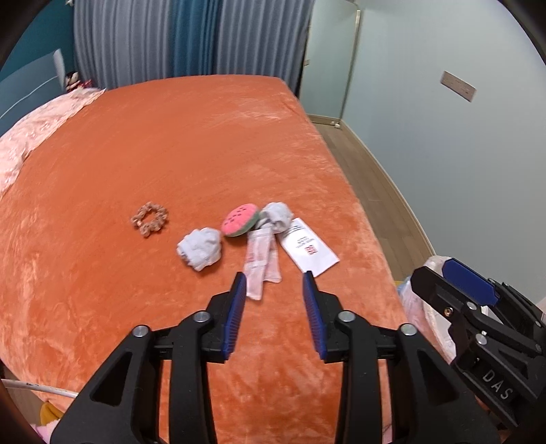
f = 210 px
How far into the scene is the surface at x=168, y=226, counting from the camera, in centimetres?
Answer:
35.9 centimetres
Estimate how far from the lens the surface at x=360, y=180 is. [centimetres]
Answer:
141.4 centimetres
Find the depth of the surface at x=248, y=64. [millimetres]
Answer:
1518 millimetres
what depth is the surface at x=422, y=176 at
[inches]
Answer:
41.8 inches
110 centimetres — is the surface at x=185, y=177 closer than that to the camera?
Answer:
yes
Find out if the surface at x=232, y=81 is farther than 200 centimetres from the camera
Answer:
no
